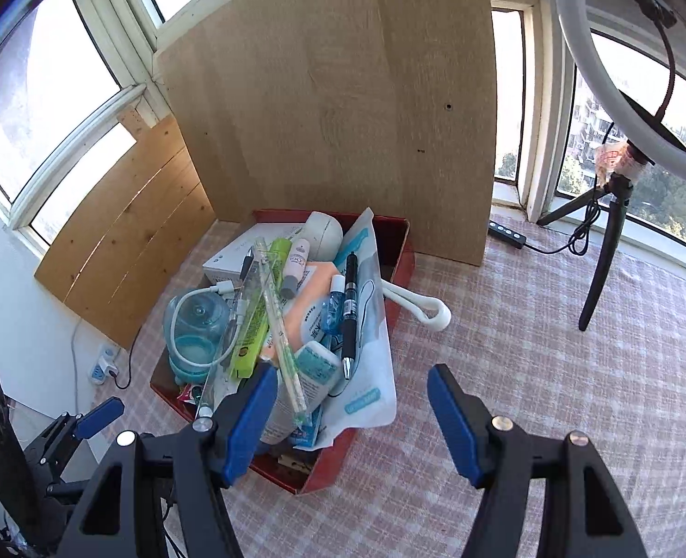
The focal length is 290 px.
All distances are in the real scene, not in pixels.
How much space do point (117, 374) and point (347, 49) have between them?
26.91 inches

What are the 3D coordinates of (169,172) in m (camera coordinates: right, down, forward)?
(-0.375, -0.235, 0.504)

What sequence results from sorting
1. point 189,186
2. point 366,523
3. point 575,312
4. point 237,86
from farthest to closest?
point 189,186 → point 237,86 → point 575,312 → point 366,523

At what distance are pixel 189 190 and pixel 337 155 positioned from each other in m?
0.392

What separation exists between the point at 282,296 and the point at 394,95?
0.237 meters

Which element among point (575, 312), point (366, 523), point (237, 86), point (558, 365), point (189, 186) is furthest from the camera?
point (189, 186)

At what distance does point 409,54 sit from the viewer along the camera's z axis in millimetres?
212

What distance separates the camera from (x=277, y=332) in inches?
8.91

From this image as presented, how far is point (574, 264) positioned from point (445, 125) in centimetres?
26.7

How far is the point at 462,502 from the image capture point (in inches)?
7.94

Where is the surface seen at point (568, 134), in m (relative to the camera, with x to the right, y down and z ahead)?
(0.303, -0.202, 0.257)

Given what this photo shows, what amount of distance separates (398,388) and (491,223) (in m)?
0.266

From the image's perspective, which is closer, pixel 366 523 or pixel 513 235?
pixel 366 523

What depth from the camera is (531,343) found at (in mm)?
274

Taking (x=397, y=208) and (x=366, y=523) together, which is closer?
(x=366, y=523)

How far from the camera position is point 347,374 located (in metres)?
0.199

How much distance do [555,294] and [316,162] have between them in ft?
1.200

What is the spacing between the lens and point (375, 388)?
0.170 m

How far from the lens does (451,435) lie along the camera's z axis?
8.1 cm

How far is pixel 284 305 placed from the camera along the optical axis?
0.251 metres

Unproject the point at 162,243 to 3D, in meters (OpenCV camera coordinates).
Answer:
(-0.384, -0.079, 0.516)

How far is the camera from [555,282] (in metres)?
0.303

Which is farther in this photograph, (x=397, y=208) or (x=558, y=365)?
(x=397, y=208)
